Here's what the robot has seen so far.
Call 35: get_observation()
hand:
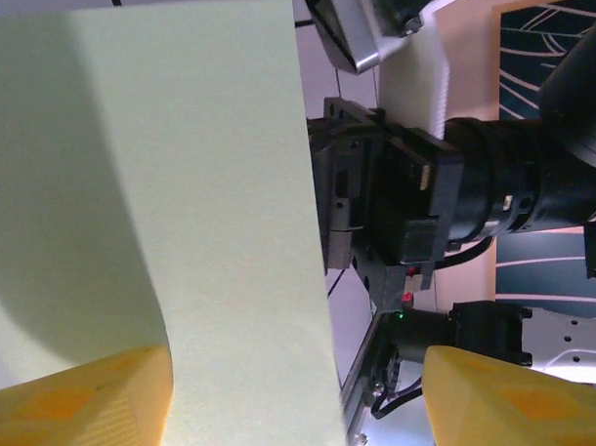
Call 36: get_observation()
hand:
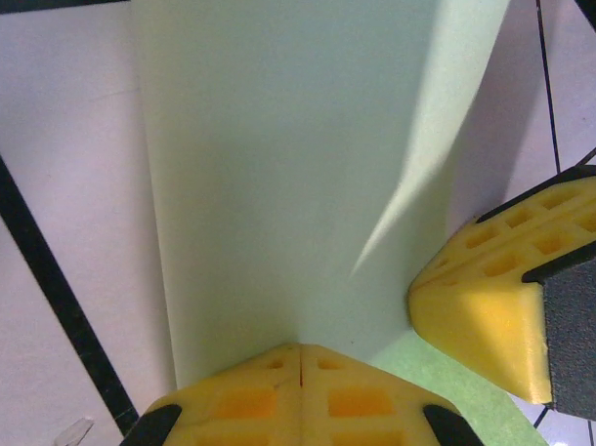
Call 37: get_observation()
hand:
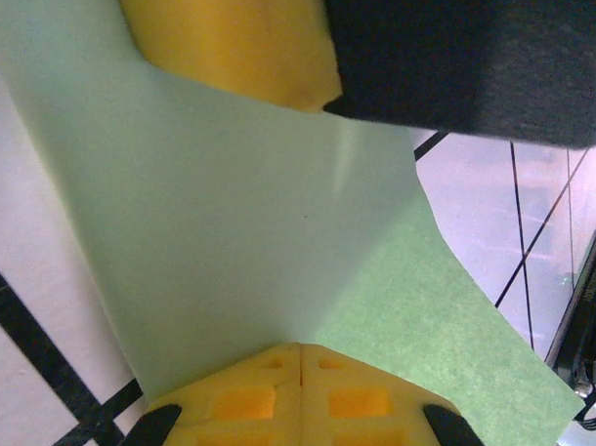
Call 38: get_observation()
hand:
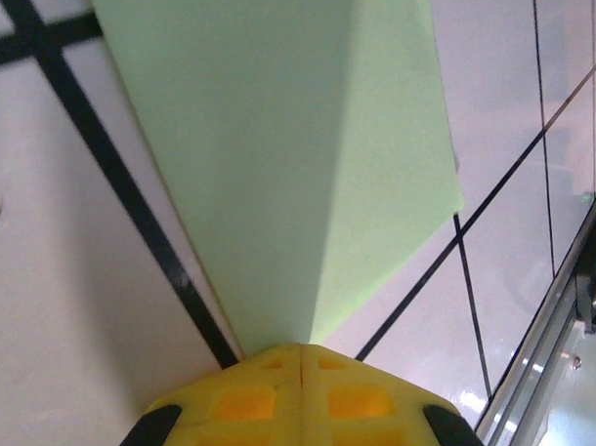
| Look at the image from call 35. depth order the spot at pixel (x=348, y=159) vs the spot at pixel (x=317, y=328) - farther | The spot at pixel (x=348, y=159). |
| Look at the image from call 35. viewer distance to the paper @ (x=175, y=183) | 85 mm. |
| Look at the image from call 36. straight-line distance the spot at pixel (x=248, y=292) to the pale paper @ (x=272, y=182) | 24 mm. |
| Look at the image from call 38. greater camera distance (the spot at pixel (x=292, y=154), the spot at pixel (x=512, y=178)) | The spot at pixel (x=512, y=178). |
